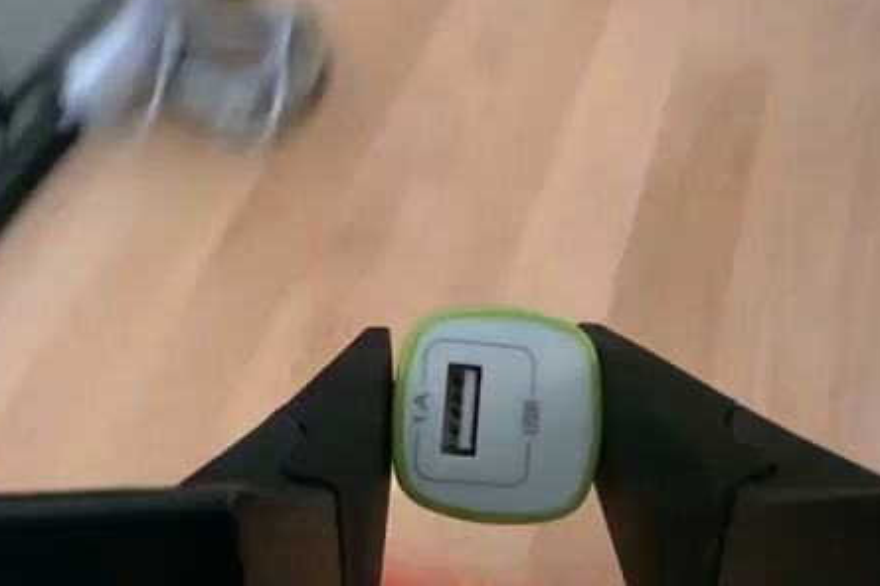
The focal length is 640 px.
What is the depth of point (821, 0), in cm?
37.2
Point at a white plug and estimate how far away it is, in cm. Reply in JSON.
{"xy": [499, 381], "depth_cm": 8.8}
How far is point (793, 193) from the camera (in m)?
0.308
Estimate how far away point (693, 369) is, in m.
0.269
